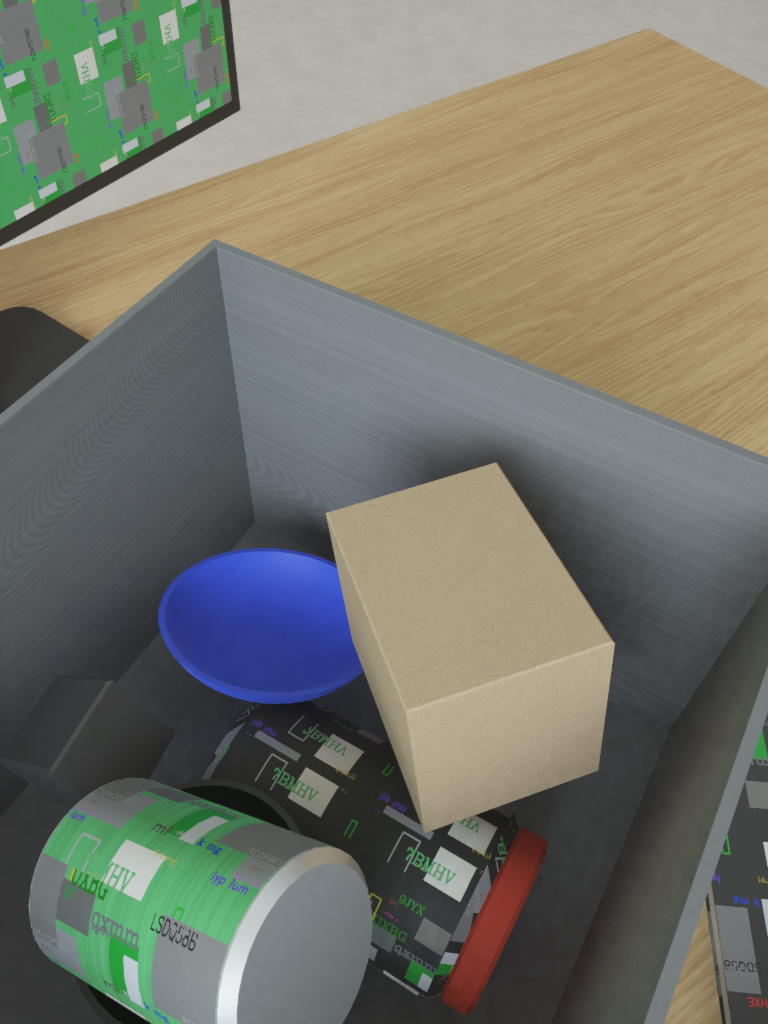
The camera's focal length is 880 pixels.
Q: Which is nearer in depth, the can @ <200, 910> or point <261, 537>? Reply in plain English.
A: Of the two, the can @ <200, 910> and point <261, 537>, the one nearest the camera is the can @ <200, 910>.
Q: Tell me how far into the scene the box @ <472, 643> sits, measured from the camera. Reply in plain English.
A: The distance from the camera to the box @ <472, 643> is 310 mm.
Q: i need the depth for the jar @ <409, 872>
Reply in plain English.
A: The jar @ <409, 872> appears at a camera distance of 371 mm.
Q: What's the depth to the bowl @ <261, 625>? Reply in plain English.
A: By my estimate, the bowl @ <261, 625> is 464 mm from the camera.
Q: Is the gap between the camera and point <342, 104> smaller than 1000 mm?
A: no
